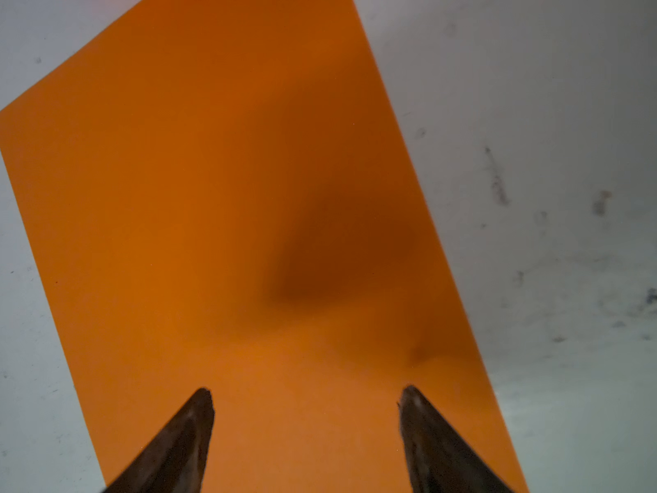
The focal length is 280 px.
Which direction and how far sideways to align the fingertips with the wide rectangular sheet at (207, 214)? Left 0.047 m.
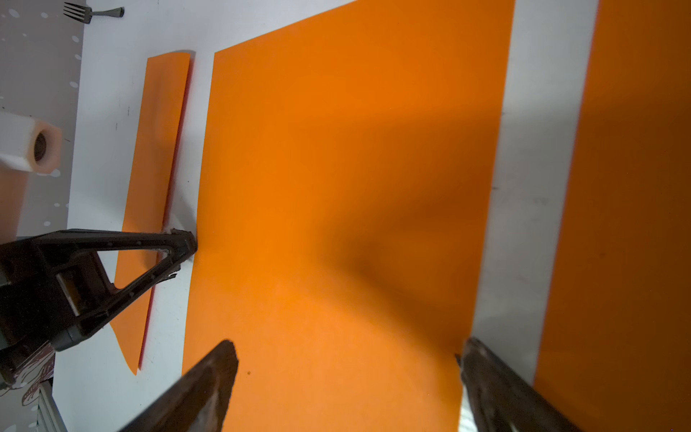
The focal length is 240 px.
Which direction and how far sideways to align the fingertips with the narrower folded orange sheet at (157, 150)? Left 0.192 m.
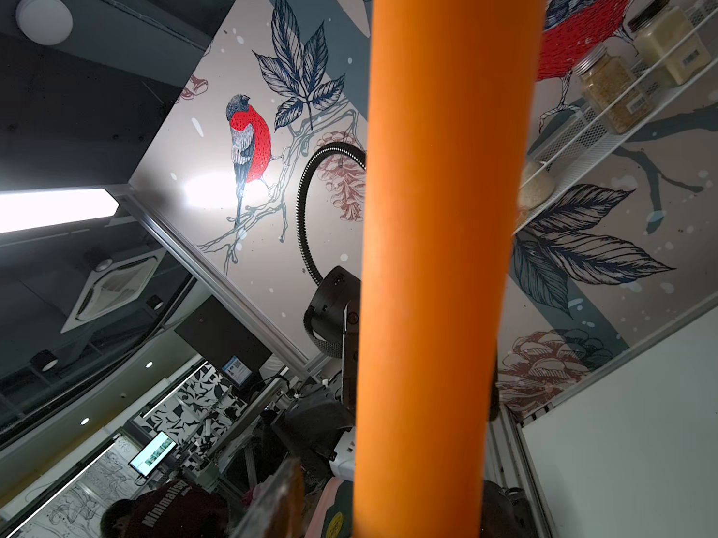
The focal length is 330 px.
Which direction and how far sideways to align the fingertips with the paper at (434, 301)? Right 0.010 m.
